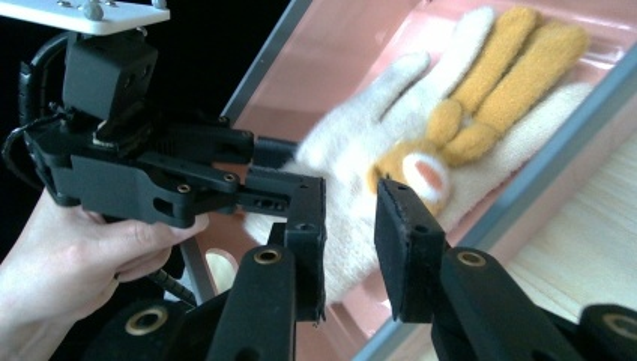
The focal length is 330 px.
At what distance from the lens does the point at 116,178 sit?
5.69 inches

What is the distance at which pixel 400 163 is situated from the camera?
15.9 centimetres

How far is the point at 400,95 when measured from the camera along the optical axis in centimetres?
19.7

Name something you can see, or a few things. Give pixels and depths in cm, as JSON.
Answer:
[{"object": "pink tub", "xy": [329, 68], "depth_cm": 25.8}, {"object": "cream-and-orange glove", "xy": [451, 142], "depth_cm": 17.2}]

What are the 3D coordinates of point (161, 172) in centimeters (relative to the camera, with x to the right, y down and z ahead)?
(-7.3, -0.4, 15.2)

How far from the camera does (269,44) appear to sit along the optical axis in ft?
0.743

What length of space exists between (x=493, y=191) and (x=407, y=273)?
0.138m

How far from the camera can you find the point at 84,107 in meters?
0.150

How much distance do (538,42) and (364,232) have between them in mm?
133

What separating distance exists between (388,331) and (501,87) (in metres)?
0.141

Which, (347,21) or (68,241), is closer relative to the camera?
(68,241)

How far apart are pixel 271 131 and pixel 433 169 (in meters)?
0.148

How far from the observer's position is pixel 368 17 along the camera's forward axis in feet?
0.811

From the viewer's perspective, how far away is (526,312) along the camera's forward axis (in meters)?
0.046

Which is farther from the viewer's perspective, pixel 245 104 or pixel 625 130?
pixel 245 104

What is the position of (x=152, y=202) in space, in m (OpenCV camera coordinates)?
(-0.075, 0.010, 0.147)

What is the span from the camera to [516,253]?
169 millimetres

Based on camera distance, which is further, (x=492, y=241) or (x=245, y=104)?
(x=245, y=104)
